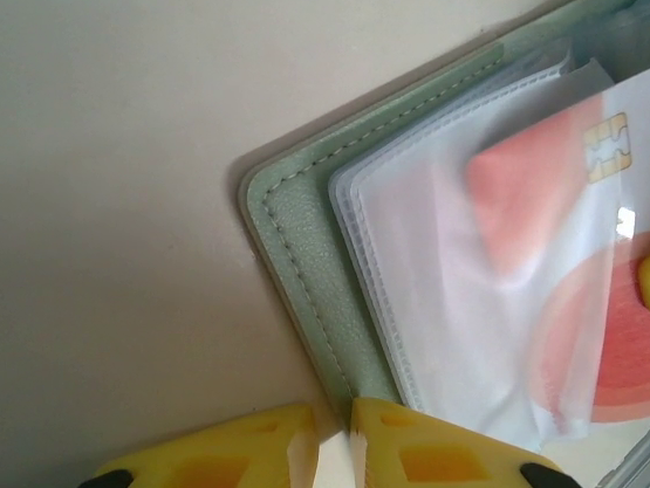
[request] The credit card located at x=644, y=366 and the spot at pixel x=398, y=318: which one is nearer to the camera?
(a) the credit card located at x=644, y=366
(b) the spot at pixel x=398, y=318
[reply] (b) the spot at pixel x=398, y=318
[request] The spot at pixel x=348, y=383 and the spot at pixel x=238, y=172: which one is nearer to the camera?
(a) the spot at pixel x=348, y=383
(b) the spot at pixel x=238, y=172
[reply] (b) the spot at pixel x=238, y=172
[request] So is the card holder located at x=305, y=249 further from the camera than 3 centimeters, would you say?
(a) Yes
(b) No
[reply] (a) Yes
[request] is the spot at pixel x=506, y=263 nearer to camera compared to the spot at pixel x=262, y=68
(a) Yes
(b) No
[reply] (b) No
[request] How far are the credit card located at x=644, y=366 and the card holder located at x=305, y=249 from each other?
(a) 9.6 centimeters
(b) 4.9 centimeters
[reply] (a) 9.6 centimeters
[request] What's the z-distance of the spot at pixel x=235, y=357 from the camera?
(a) 13.4 centimeters
(b) 7.7 centimeters
(c) 23.4 centimeters
(d) 41.0 centimeters
[reply] (b) 7.7 centimeters
